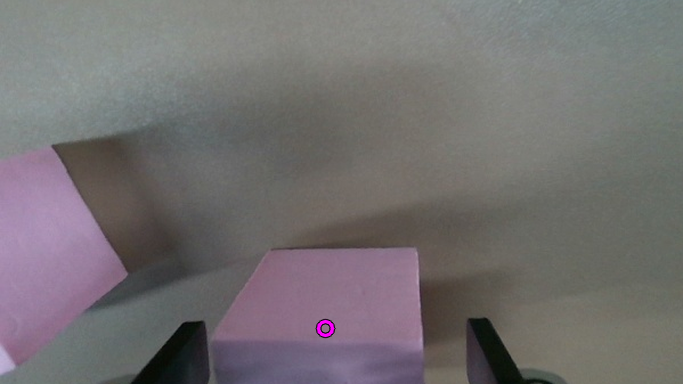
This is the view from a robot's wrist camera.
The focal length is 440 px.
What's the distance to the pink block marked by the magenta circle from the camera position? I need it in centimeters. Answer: 12.5
